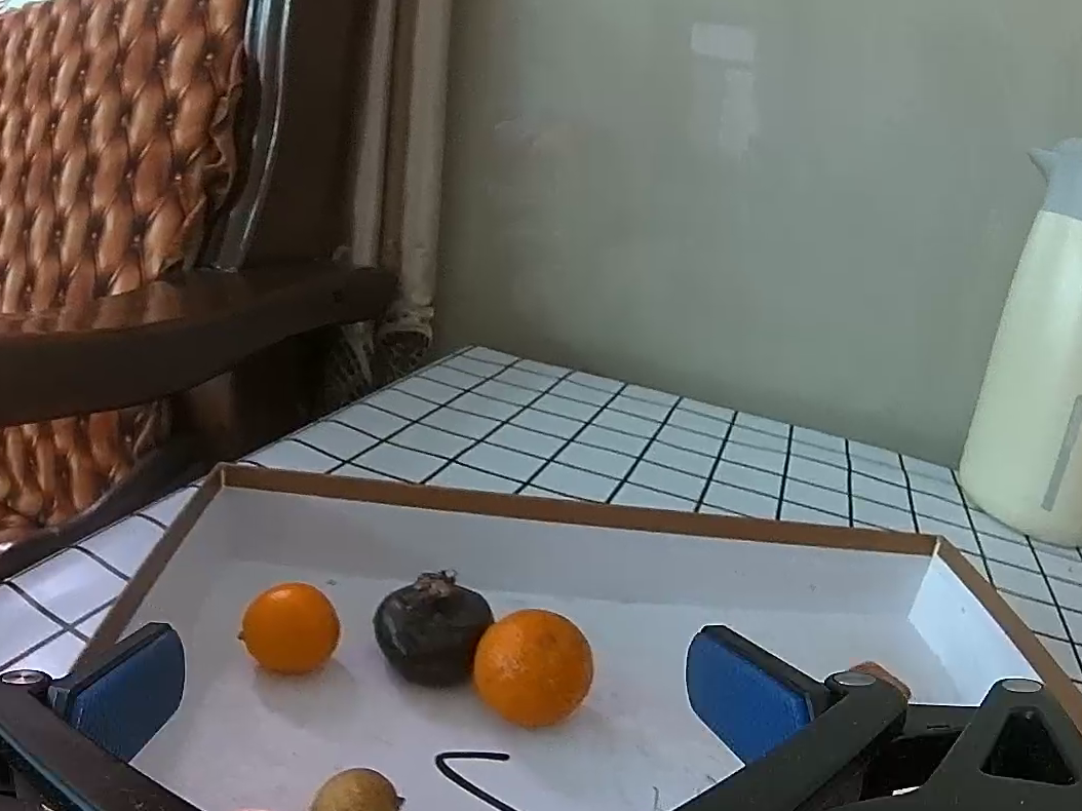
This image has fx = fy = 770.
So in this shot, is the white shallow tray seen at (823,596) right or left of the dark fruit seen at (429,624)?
right

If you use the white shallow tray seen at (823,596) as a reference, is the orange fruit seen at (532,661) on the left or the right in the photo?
left

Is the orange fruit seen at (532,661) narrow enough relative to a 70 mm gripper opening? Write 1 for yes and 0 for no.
1

